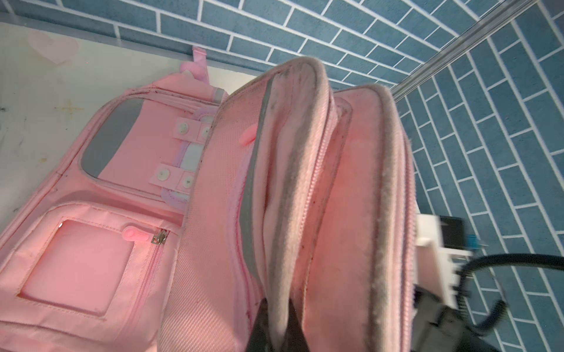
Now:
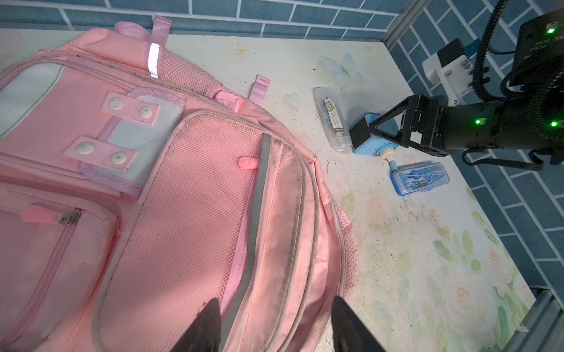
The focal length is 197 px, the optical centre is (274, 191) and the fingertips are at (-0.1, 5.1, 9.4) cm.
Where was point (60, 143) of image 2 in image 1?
[146, 170]
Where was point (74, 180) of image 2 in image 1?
[155, 202]
